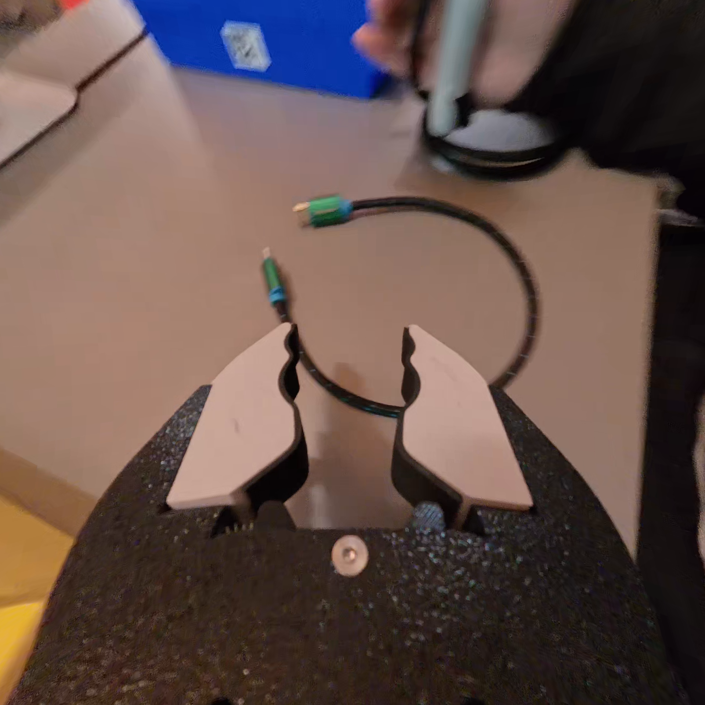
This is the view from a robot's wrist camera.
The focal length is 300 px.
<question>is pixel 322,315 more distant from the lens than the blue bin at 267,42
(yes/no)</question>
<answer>No</answer>
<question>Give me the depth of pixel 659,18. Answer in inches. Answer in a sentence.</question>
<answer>The range from the camera to pixel 659,18 is 7.1 in.</answer>
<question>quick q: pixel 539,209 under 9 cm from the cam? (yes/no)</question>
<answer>No</answer>
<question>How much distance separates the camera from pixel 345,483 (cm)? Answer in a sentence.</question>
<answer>The distance from the camera to pixel 345,483 is 16.1 cm.</answer>
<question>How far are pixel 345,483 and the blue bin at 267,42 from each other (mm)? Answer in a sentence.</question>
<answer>The vector from pixel 345,483 to the blue bin at 267,42 has a length of 393 mm.</answer>
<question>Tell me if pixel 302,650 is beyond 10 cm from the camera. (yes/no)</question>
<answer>No</answer>
